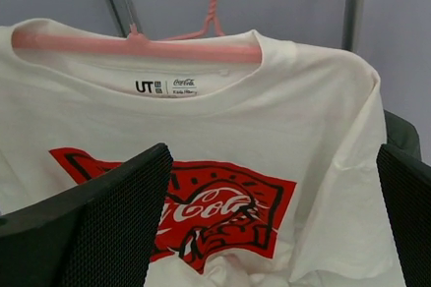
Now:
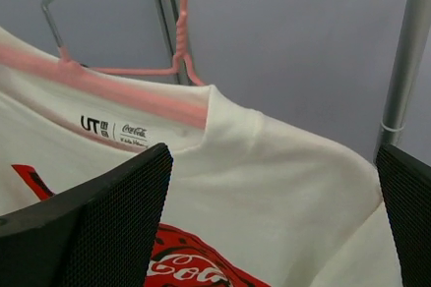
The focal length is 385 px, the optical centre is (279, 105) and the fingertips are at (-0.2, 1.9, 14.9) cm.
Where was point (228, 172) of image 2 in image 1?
[268, 91]
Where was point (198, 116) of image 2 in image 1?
[247, 53]
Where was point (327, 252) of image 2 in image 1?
[339, 136]
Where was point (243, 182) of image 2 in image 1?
[279, 96]
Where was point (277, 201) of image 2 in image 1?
[303, 105]
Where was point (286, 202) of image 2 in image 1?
[310, 104]
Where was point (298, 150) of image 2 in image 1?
[321, 61]
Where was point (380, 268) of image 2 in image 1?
[375, 135]
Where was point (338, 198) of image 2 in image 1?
[347, 90]
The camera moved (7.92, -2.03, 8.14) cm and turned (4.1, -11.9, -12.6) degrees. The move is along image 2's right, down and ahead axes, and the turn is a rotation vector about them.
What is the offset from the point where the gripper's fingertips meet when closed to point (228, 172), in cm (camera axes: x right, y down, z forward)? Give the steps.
In image 1: (268, 91)
Lens distortion: small
Corrected for the turn = (268, 91) rotated by (-4.1, 11.9, 12.6) degrees = (348, 125)
Parallax in x = 348 - 228 = 120 px
Pixels from centre = 348 - 279 = 69 px
Depth = (focal length × move right - pixels from centre × move ahead) / parallax = (385 × 7.92 - 69 × 8.14) / 120 = (3049.2 - 561.66) / 120 = 2487.54 / 120 = 20.7 cm
Right of the camera = (x - centre x) × depth / focal length = (228 - 279) × 20.7 / 385 = -2.7 cm
Down from the camera = (y - centre y) × depth / focal length = (172 - 105) × 20.7 / 385 = 3.6 cm
Offset = (right, down, depth) - fingertips = (-2.7, 3.6, 20.7) - (-0.2, 1.9, 14.9) = (-2.5, 1.7, 5.8) cm
Between the fingers? no
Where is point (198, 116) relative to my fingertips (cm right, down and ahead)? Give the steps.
In image 1: (247, 53)
Lens distortion: small
Corrected for the turn = (247, 53) rotated by (-4.1, 11.9, 12.6) degrees = (336, 84)
Parallax in x = 336 - 198 = 138 px
Pixels from centre = 336 - 279 = 57 px
Depth = (focal length × move right - pixels from centre × move ahead) / parallax = (385 × 7.92 - 57 × 8.14) / 138 = (3049.2 - 463.98) / 138 = 2585.22 / 138 = 18.7 cm
Right of the camera = (x - centre x) × depth / focal length = (198 - 279) × 18.7 / 385 = -3.9 cm
Down from the camera = (y - centre y) × depth / focal length = (116 - 105) × 18.7 / 385 = 0.5 cm
Offset = (right, down, depth) - fingertips = (-3.9, 0.5, 18.7) - (-0.2, 1.9, 14.9) = (-3.7, -1.4, 3.8) cm
Between the fingers? no
